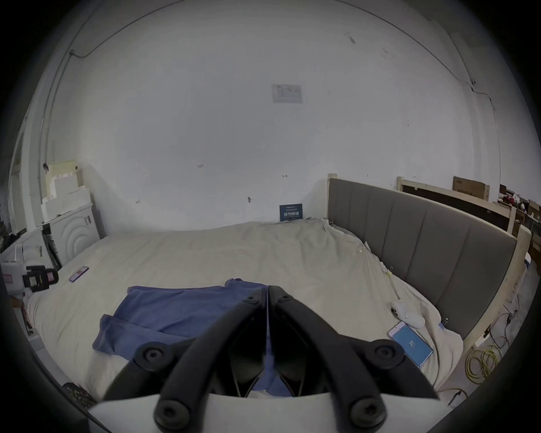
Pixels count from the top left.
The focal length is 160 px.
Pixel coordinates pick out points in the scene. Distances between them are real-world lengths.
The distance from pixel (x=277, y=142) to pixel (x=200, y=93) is 713 millimeters.
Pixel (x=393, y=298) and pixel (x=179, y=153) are 1451 millimeters apart.
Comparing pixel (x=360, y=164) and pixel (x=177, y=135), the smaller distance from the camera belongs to pixel (x=177, y=135).
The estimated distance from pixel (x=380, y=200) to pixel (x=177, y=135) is 1335 millimeters.
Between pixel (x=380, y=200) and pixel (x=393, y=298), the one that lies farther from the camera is pixel (x=380, y=200).
